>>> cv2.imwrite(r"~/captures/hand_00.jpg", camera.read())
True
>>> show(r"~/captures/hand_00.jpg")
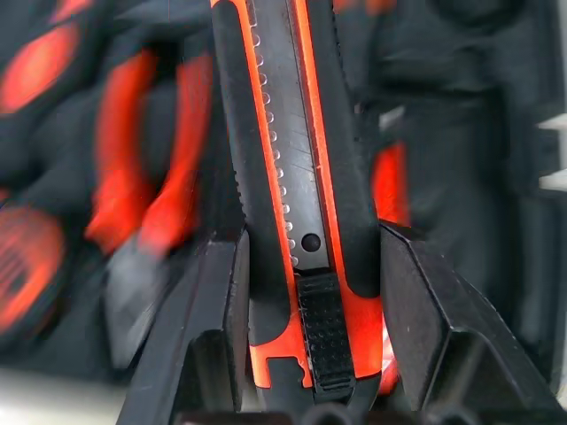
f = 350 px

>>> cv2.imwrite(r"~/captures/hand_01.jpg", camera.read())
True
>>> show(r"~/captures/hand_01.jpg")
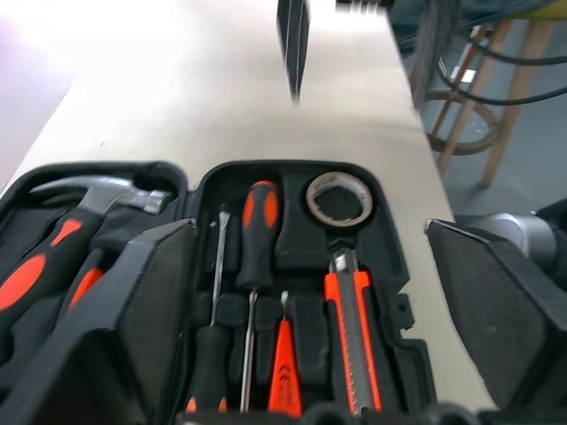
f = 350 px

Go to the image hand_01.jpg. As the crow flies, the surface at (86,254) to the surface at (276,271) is 126 mm.
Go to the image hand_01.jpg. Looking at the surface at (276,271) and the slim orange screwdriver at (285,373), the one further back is the surface at (276,271).
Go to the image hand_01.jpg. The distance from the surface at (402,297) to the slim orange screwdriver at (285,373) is 79 mm.
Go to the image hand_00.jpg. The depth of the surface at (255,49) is 98 mm.
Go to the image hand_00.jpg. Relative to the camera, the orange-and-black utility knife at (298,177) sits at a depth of 98 mm.
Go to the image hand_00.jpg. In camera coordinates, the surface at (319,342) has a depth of 94 mm.
